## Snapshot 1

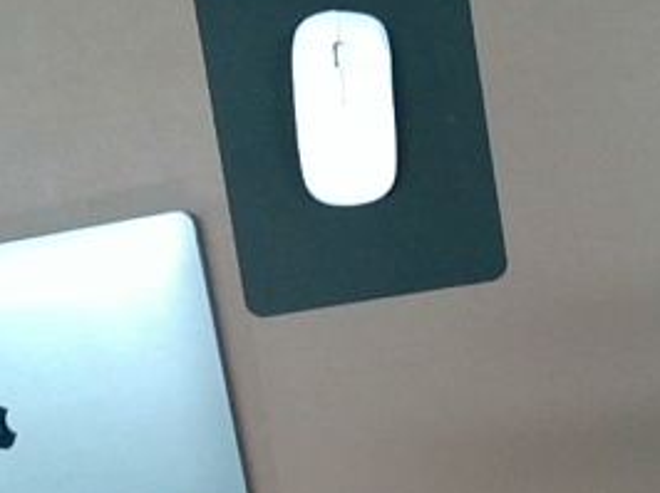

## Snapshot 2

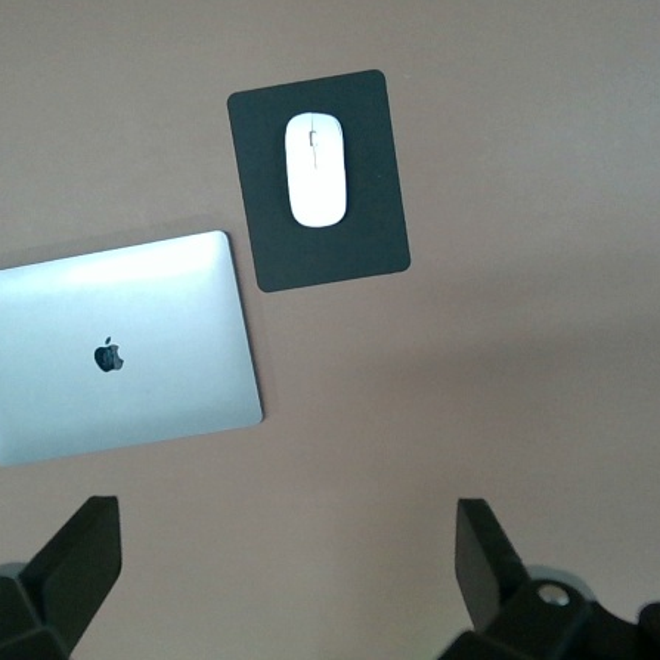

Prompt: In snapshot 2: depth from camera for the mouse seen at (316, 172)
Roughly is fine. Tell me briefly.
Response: 57cm, roughly.

